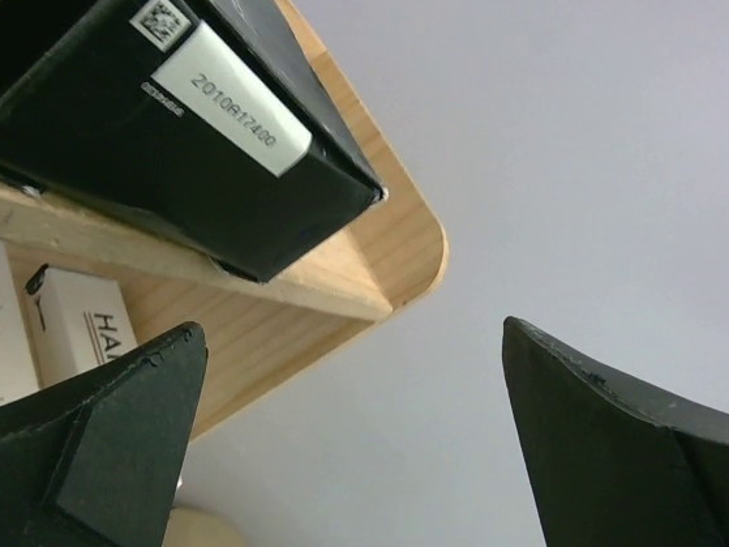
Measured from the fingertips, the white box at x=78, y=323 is 26.8 cm away.
